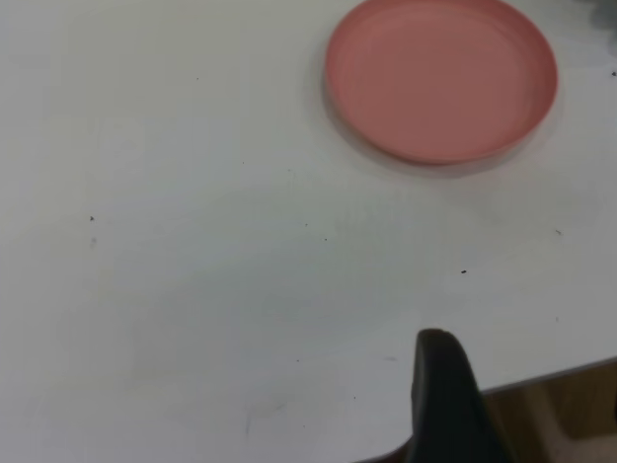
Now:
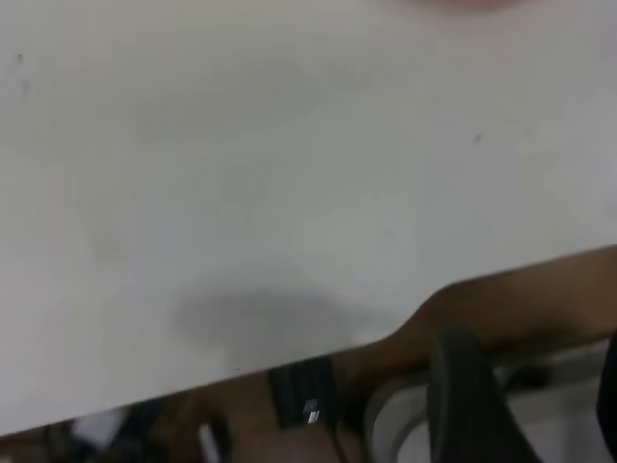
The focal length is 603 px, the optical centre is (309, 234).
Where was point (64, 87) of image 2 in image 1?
[121, 237]
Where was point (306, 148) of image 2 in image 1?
[316, 275]
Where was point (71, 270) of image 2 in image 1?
[112, 381]
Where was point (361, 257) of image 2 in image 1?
[369, 364]
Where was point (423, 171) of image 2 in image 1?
[418, 290]
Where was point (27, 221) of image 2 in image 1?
[79, 340]
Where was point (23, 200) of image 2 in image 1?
[78, 323]
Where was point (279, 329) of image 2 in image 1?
[297, 432]
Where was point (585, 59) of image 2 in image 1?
[547, 201]
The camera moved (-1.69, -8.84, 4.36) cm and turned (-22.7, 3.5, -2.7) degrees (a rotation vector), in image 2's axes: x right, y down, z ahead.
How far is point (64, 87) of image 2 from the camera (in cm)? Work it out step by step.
Same point in image 1: (121, 237)
Lens distortion: small
Without the rotation = (121, 237) rotated by (22.7, -3.5, 2.7) degrees = (67, -29)
Shift in y = -29 − 87 = -116 px
Pixels from centre = -29 − 234 = -263 px
Depth = (focal length × move down − pixels from centre × move ahead) ÷ shift = (603 × (-8.84) − (-263) × 4.36) ÷ (-116) = (-5330.52 − (-1146.68)) ÷ (-116) = -4183.84 ÷ (-116) = 36.1 cm
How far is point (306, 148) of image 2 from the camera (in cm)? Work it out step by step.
Same point in image 1: (316, 275)
Lens distortion: small
Without the rotation = (316, 275) rotated by (22.7, -3.5, 2.7) degrees = (282, 28)
Shift in y = 28 − 148 = -120 px
Pixels from centre = 28 − 234 = -206 px
Depth = (focal length × move down − pixels from centre × move ahead) ÷ shift = (603 × (-8.84) − (-206) × 4.36) ÷ (-120) = (-5330.52 − (-898.16)) ÷ (-120) = -4432.36 ÷ (-120) = 36.9 cm
